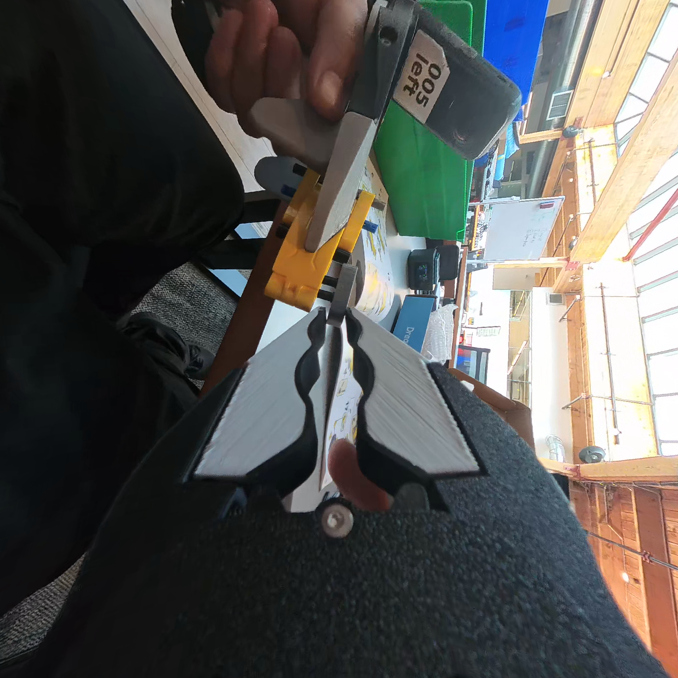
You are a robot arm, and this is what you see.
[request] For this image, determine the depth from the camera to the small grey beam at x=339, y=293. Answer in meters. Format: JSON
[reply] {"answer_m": 0.144}
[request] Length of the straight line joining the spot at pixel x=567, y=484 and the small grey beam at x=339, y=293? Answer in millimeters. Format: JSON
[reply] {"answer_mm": 1879}
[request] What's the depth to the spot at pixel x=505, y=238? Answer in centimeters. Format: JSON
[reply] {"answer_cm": 320.0}
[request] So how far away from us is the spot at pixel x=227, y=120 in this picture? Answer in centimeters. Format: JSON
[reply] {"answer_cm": 95.8}
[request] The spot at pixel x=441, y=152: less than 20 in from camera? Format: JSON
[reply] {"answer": true}
